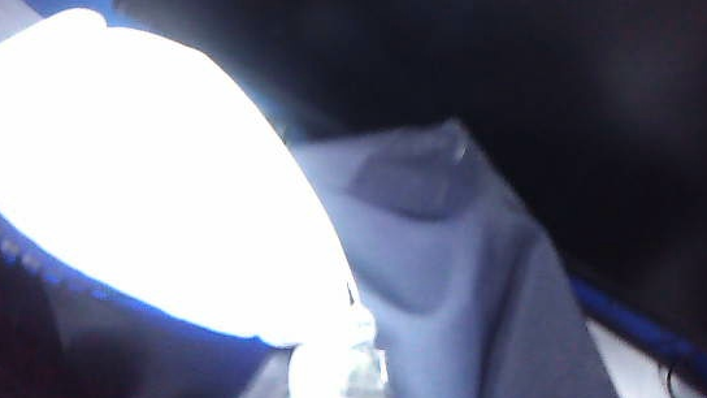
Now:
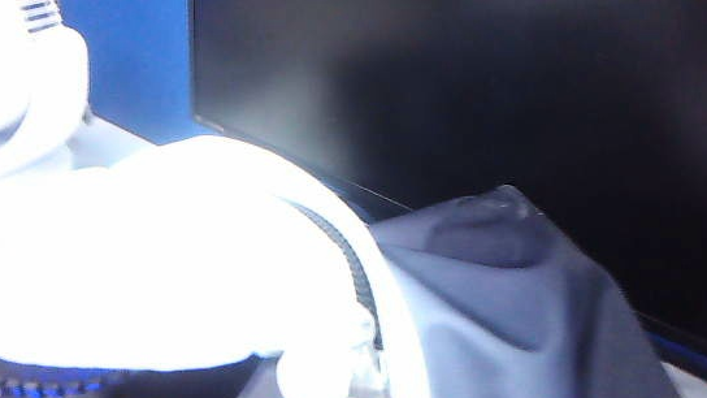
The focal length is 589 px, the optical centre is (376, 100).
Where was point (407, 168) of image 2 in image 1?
[350, 90]
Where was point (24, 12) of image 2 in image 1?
out of view
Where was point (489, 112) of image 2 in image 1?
[450, 36]
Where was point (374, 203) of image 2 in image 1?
[308, 125]
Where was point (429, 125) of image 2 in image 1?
[381, 44]
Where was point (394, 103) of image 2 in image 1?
[345, 15]
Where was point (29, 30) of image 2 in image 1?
out of view
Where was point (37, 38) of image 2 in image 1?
out of view
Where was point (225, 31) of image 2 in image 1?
out of view
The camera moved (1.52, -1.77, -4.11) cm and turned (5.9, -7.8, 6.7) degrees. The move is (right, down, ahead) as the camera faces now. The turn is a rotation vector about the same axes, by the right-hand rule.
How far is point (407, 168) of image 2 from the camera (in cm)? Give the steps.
Same point in image 1: (350, 90)
Lens distortion: small
Corrected for the turn = (350, 90) rotated by (-5.9, 7.8, -6.7) degrees = (433, 149)
Disparity in x = 433 - 407 = 26 px
Pixels from centre = 433 - 376 = 57 px
Depth = (focal length × move right - pixels from centre × move ahead) / disparity = (589 × 1.52 - 57 × (-4.11)) / 26 = (895.28 - (-234.27)) / 26 = 1129.55 / 26 = 43.4 cm
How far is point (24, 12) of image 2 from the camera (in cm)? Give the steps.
Same point in image 1: out of view, so can't triangulate
Depth by eye ≈ 56.4 cm
